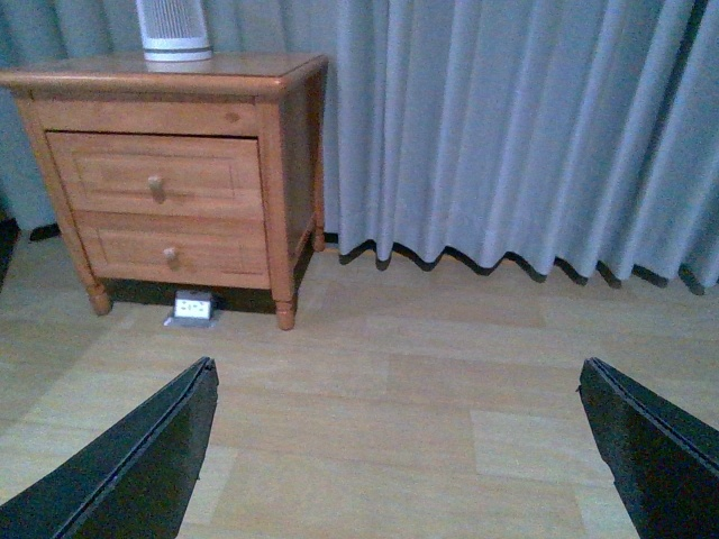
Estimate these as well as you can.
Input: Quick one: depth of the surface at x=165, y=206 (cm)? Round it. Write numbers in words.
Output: Eighty centimetres.
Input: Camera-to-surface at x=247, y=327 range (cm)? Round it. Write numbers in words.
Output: Ninety-eight centimetres.
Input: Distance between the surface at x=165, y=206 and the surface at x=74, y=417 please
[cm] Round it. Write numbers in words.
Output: Thirty-nine centimetres.
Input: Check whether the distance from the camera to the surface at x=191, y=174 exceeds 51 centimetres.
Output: Yes.
